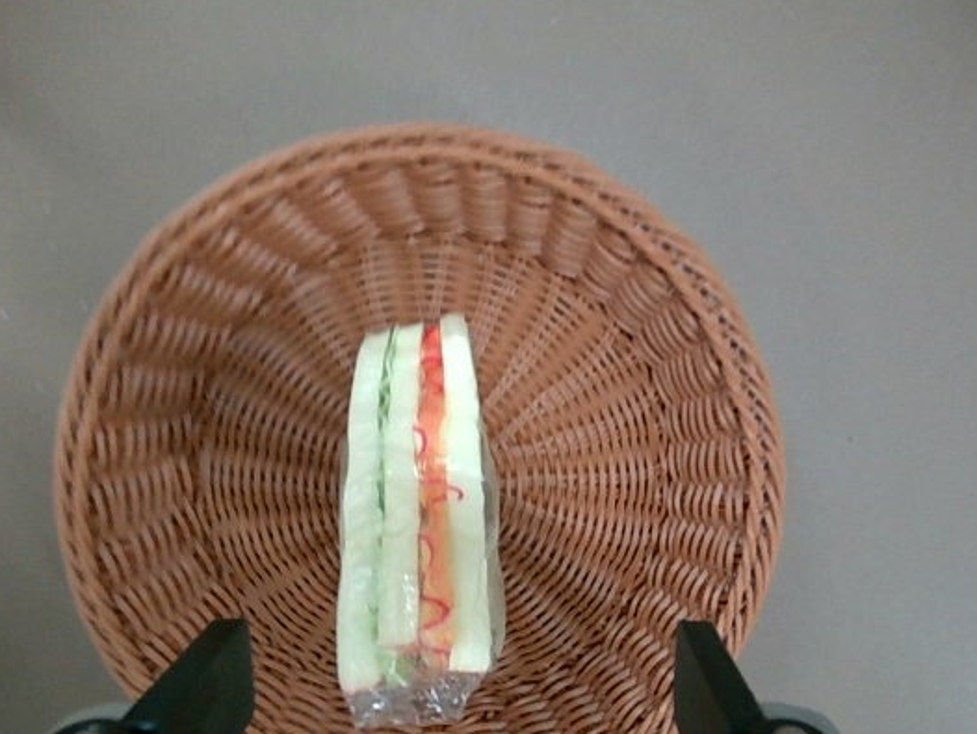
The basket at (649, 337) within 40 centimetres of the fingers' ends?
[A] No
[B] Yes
B
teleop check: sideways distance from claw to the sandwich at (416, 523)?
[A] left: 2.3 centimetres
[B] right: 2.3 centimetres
A
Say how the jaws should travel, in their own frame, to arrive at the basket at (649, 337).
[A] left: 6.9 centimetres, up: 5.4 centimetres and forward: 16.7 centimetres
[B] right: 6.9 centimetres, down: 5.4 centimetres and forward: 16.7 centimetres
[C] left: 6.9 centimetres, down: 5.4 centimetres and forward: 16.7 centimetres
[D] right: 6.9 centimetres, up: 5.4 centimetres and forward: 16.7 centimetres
D
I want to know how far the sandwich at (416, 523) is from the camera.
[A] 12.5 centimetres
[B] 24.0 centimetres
B
